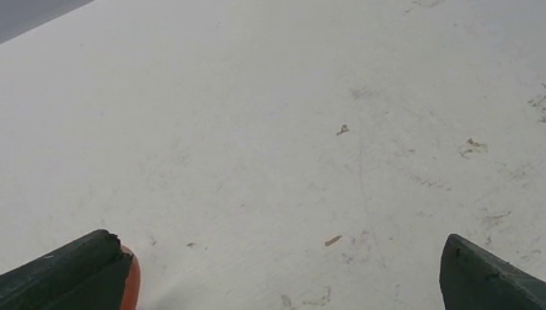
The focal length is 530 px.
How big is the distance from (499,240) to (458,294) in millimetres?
228

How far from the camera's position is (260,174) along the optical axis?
0.391 meters

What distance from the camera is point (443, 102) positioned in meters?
0.403

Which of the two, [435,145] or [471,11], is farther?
[471,11]

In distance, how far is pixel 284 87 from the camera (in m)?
0.436

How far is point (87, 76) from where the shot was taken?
1.568 feet

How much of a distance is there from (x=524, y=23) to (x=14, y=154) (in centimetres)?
43.2

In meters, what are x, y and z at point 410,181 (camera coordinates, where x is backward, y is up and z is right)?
(-0.368, -0.019, 0.096)

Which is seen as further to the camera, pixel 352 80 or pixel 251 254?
pixel 352 80

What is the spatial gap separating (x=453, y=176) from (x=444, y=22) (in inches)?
6.14

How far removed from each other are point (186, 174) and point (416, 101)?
18.3cm

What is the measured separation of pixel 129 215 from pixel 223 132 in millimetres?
95

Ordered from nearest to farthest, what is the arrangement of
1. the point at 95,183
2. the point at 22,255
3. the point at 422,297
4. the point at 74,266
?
the point at 74,266
the point at 422,297
the point at 22,255
the point at 95,183

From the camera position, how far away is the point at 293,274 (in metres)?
0.341

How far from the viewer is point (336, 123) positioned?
407 mm

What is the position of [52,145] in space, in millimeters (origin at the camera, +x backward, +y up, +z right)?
(-438, 7, -178)

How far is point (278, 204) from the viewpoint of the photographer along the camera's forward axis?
0.374 metres

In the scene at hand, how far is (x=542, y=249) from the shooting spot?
1.064 ft

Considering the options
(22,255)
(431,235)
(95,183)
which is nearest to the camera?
(431,235)

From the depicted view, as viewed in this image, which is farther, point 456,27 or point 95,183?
point 456,27

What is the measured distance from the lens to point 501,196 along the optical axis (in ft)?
1.149

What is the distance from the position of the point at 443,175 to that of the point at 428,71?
0.098 meters

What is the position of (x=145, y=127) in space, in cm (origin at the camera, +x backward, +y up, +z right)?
(-43.3, 2.2, -10.1)
